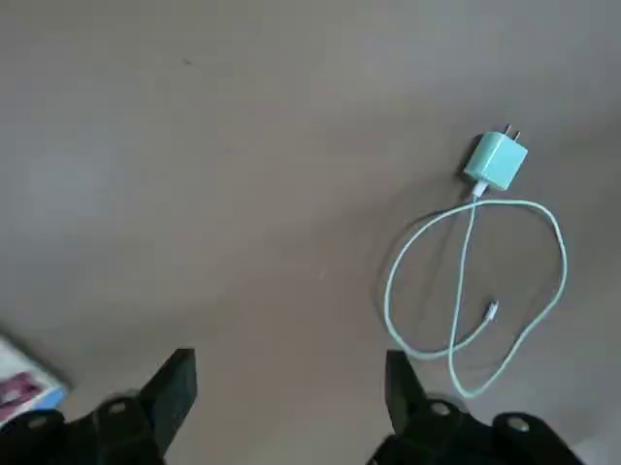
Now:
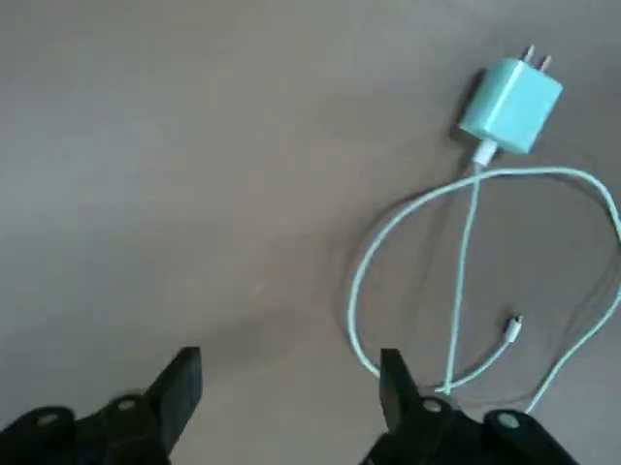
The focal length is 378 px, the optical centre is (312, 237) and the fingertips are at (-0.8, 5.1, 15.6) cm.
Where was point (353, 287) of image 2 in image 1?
[389, 278]
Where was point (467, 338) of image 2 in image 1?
[463, 316]
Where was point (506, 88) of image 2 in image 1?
[493, 149]
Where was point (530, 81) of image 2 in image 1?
[508, 146]
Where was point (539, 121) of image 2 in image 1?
[514, 171]
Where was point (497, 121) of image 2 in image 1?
[488, 169]
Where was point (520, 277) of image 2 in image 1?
[498, 274]
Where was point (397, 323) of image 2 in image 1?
[415, 305]
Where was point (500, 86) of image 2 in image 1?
[490, 148]
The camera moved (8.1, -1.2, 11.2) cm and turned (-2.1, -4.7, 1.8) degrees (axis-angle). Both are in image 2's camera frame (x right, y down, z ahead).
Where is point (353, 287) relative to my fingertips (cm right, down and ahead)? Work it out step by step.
Match in image 1: (389, 278)
Lens distortion: small
With the camera's turn undone = (389, 278) rotated by (2.1, 4.7, -1.8) degrees = (423, 262)
Parallax in x = 423 - 353 = 70 px
Pixels from centre = 423 - 312 = 111 px
Depth = (focal length * move right - pixels from centre * move ahead) / parallax = (378 * 8.1 - 111 * 11.2) / 70 = (3061.8 - 1243.2) / 70 = 1818.6 / 70 = 26.0 cm
Right of the camera = (x - centre x) * depth / focal length = (353 - 312) * 26.0 / 378 = 2.8 cm
Down from the camera = (y - centre y) * depth / focal length = (287 - 237) * 26.0 / 378 = 3.4 cm
From the fingertips = (right, down, depth) - fingertips = (2.8, 3.4, 26.0) - (-0.8, 5.1, 15.6) = (3.6, -1.7, 10.4) cm
Would the fingertips close on that exact spot? no
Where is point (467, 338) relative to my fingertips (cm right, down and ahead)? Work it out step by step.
Match in image 1: (463, 316)
Lens distortion: small
With the camera's turn undone = (463, 316) rotated by (2.1, 4.7, -1.8) degrees = (501, 299)
Parallax in y = 299 - 338 = -39 px
Pixels from centre = 299 - 237 = 62 px
Depth = (focal length * move down - pixels from centre * move ahead) / parallax = (378 * (-1.2) - 62 * 11.2) / (-39) = (-453.6 - 694.4) / (-39) = -1148 / (-39) = 29.4 cm
Right of the camera = (x - centre x) * depth / focal length = (467 - 312) * 29.4 / 378 = 12.1 cm
Down from the camera = (y - centre y) * depth / focal length = (338 - 237) * 29.4 / 378 = 7.9 cm
From the fingertips = (right, down, depth) - fingertips = (12.1, 7.9, 29.4) - (-0.8, 5.1, 15.6) = (12.9, 2.8, 13.8) cm
Would the fingertips close on that exact spot? no
